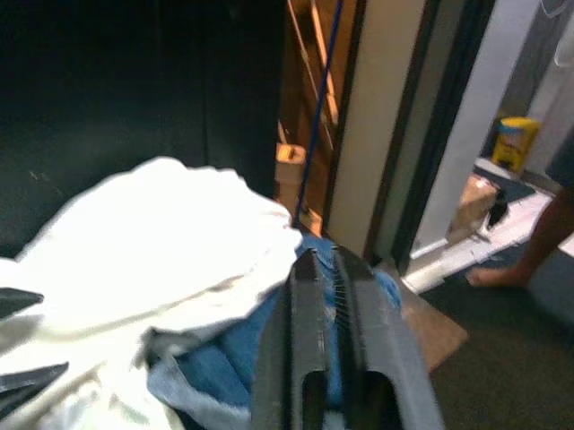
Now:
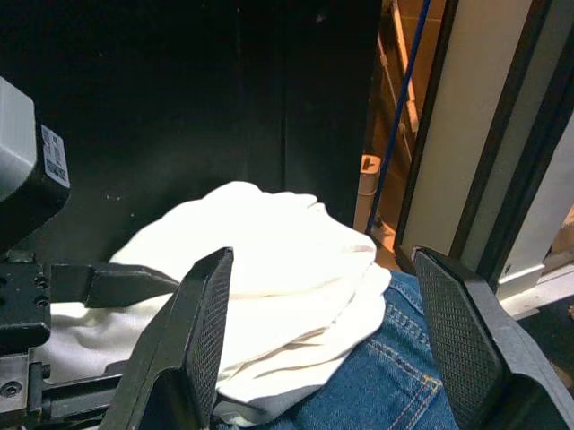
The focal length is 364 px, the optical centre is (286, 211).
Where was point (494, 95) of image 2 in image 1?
[399, 90]
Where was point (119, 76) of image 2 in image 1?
[40, 55]
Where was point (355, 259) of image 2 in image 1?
[269, 222]
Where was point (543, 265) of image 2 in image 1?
[446, 240]
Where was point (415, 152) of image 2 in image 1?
[336, 143]
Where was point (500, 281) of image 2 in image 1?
[412, 256]
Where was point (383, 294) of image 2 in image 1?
[295, 250]
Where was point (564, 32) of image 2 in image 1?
[450, 38]
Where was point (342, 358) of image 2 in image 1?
[259, 299]
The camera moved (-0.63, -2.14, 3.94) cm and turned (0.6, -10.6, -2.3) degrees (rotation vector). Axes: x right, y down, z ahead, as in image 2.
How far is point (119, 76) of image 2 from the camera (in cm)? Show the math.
Same point in image 1: (40, 55)
Lens distortion: small
Without the rotation = (40, 55) rotated by (-0.6, 10.6, 2.3) degrees = (134, 67)
Shift in x = 134 - 119 = 15 px
Pixels from centre = 134 - 286 = -152 px
Depth = (focal length · move right - pixels from centre · move ahead) / shift = (364 · (-0.63) - (-152) · 3.94) / 15 = (-229.32 - (-598.88)) / 15 = 369.56 / 15 = 24.6 cm
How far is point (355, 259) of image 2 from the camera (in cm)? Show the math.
Same point in image 1: (269, 222)
Lens distortion: small
Without the rotation = (269, 222) rotated by (-0.6, 10.6, 2.3) degrees = (336, 227)
Shift in y = 227 - 259 = -32 px
Pixels from centre = 227 - 211 = 16 px
Depth = (focal length · move down - pixels from centre · move ahead) / shift = (364 · (-2.14) - 16 · 3.94) / (-32) = (-778.96 - 63.04) / (-32) = -842 / (-32) = 26.3 cm
